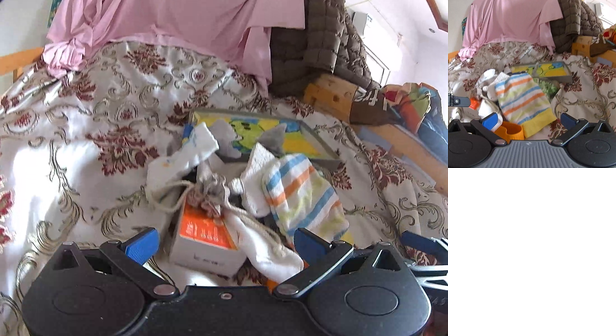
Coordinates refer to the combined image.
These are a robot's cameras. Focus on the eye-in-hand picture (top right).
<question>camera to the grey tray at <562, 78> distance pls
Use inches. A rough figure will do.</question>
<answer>15in.</answer>
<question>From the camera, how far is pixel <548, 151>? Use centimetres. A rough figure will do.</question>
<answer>4cm.</answer>
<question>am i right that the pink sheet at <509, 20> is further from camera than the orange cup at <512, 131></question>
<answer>Yep.</answer>
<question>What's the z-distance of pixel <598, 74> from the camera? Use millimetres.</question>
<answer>321mm.</answer>
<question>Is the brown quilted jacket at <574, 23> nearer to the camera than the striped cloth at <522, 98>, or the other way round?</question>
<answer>The striped cloth.</answer>
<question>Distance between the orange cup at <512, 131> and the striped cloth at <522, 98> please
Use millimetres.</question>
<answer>88mm.</answer>
